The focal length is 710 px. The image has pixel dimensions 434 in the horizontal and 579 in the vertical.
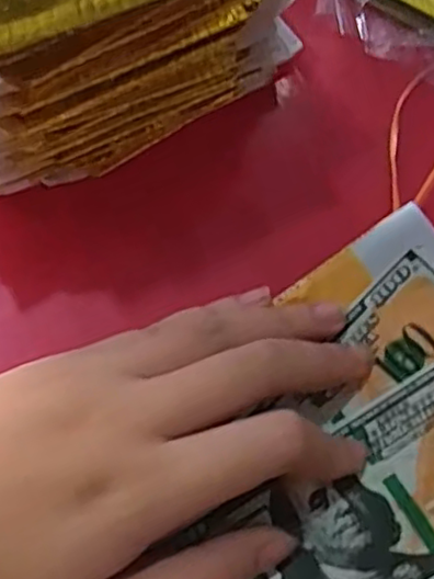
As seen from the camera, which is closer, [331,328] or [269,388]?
[269,388]

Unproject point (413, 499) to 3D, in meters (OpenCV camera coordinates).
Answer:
(0.064, 0.068, 0.236)

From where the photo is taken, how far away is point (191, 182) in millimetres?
275

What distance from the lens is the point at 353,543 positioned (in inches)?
9.15

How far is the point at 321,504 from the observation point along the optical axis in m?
0.24

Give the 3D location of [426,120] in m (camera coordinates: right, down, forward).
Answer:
(0.086, -0.070, 0.285)

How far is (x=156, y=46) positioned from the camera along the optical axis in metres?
0.22

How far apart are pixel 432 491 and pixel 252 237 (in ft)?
0.36

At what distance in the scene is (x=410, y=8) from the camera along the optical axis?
29.4cm

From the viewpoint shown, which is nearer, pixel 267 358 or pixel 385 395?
pixel 267 358

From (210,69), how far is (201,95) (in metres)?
0.02

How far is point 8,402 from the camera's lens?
0.703ft

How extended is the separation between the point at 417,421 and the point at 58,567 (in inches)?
4.92

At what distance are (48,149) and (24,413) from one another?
93 mm

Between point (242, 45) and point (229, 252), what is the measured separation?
76 millimetres

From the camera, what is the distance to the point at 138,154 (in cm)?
27.0

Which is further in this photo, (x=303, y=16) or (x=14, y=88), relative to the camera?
(x=303, y=16)

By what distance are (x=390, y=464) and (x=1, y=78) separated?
173mm

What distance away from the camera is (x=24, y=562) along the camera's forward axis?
190 mm

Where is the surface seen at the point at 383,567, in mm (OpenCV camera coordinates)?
(52, 86, 229)

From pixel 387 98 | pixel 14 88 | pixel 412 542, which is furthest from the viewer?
pixel 387 98

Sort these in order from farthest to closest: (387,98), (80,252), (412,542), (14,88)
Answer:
(387,98)
(80,252)
(412,542)
(14,88)

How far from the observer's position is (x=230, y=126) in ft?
0.92
